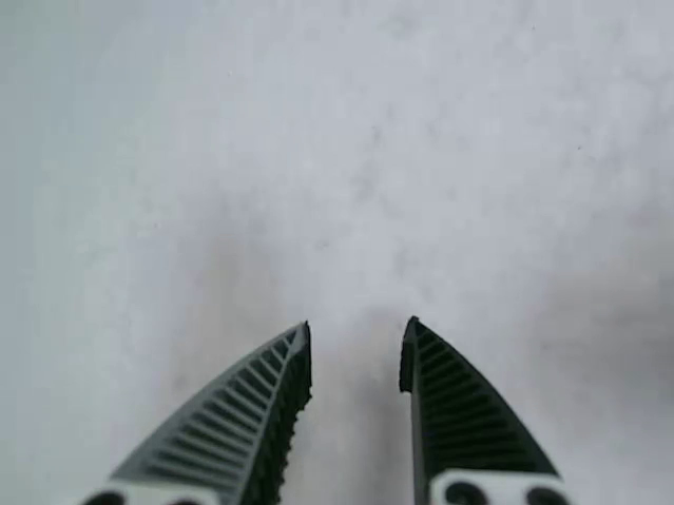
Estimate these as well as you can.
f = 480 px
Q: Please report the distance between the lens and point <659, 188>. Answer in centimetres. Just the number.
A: 12.0
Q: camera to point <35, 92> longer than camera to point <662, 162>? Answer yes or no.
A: yes
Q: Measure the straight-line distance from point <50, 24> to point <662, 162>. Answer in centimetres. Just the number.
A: 28.0
